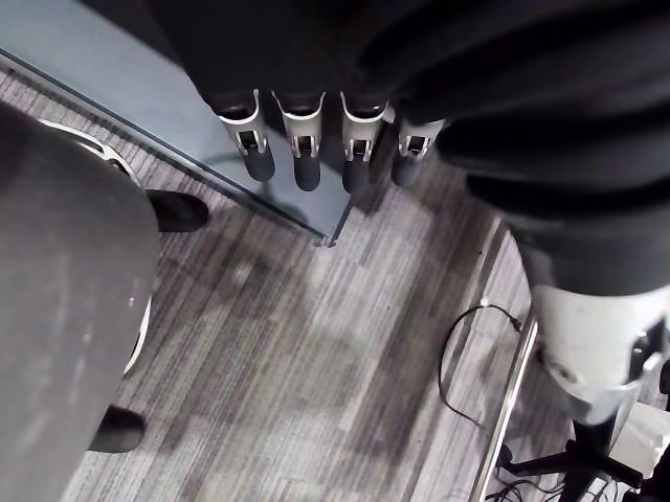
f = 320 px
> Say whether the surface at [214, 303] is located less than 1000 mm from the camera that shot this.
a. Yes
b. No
a
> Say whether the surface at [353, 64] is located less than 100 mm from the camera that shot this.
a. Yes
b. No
a
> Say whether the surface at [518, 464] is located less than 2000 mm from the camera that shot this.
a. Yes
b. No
a
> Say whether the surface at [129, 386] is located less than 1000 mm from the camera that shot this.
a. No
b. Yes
b
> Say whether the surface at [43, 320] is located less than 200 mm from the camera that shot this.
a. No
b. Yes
b
